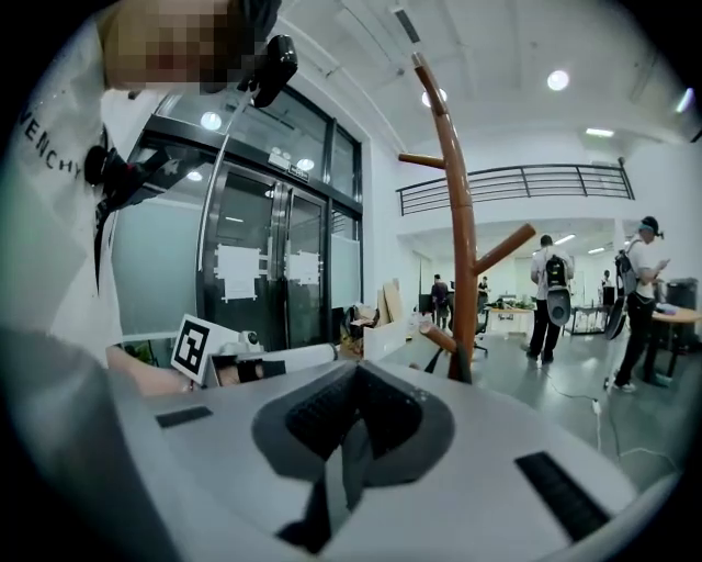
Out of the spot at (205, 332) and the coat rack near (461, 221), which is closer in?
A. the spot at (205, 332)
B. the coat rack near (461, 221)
A
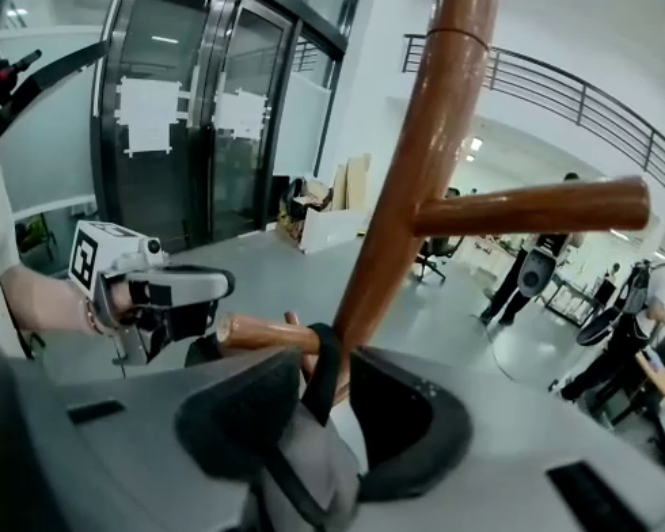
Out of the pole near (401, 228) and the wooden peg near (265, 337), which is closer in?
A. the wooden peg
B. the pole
B
